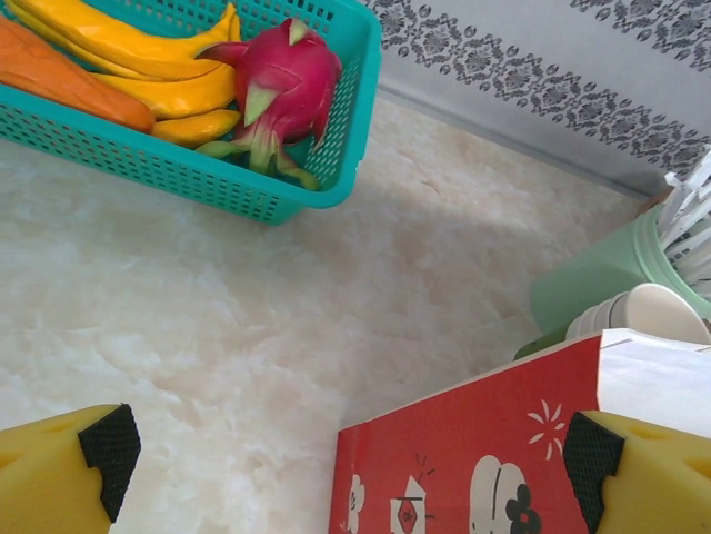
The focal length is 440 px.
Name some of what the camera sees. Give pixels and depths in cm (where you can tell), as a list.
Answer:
- dragon fruit [283, 78]: 38.0 cm
- teal basket [222, 184]

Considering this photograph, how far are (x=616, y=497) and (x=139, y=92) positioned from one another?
43.9cm

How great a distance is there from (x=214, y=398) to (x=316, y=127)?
26.1 centimetres

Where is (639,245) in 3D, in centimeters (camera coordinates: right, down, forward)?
(25.8, -2.2, 38.3)

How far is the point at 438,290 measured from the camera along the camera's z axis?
1.516ft

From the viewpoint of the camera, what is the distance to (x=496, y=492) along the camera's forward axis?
175 mm

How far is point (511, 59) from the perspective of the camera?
0.54m

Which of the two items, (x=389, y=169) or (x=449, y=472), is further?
(x=389, y=169)

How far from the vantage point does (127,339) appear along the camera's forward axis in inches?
13.35

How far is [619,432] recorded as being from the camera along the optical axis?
79 millimetres

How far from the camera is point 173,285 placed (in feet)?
1.21

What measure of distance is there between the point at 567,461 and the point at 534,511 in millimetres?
76

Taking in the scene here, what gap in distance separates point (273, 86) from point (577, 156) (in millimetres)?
503

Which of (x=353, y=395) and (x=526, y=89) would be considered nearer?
(x=353, y=395)

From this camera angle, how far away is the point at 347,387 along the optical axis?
38.4 cm

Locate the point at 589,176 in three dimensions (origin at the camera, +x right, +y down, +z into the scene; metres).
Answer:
(0.372, -0.145, 0.668)

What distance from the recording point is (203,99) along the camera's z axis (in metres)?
0.41

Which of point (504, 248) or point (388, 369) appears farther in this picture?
point (504, 248)
